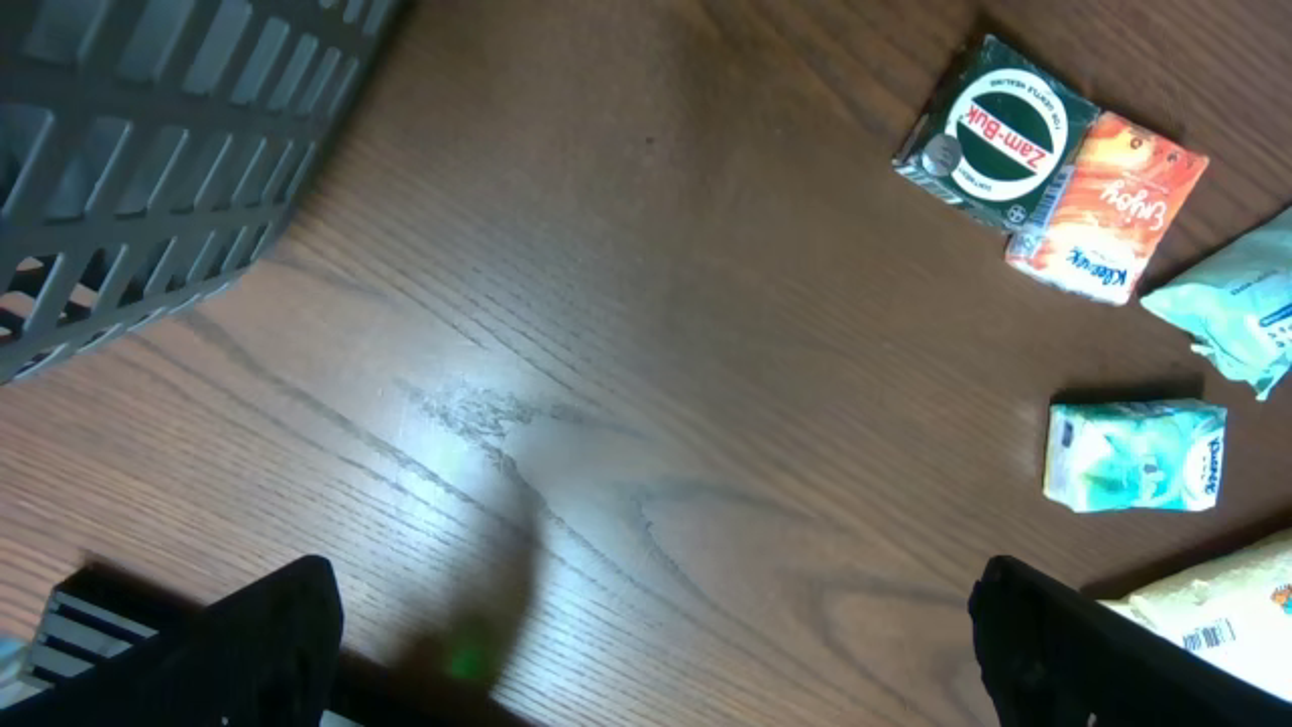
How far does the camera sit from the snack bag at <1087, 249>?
It's about 294mm away.
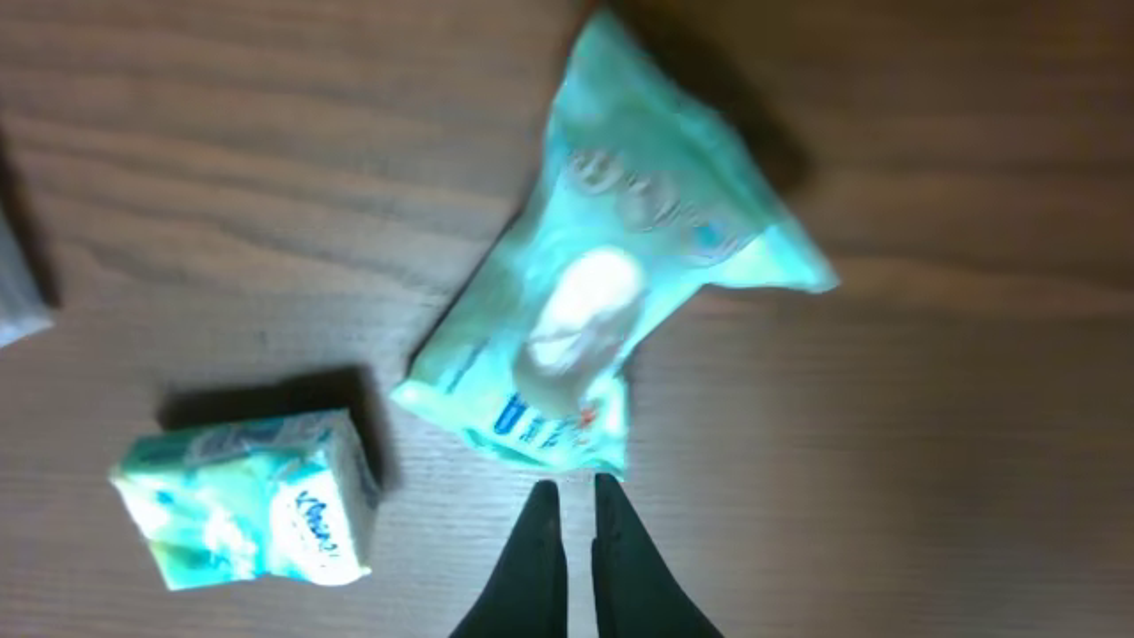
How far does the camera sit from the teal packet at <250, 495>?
It's about 171mm away.
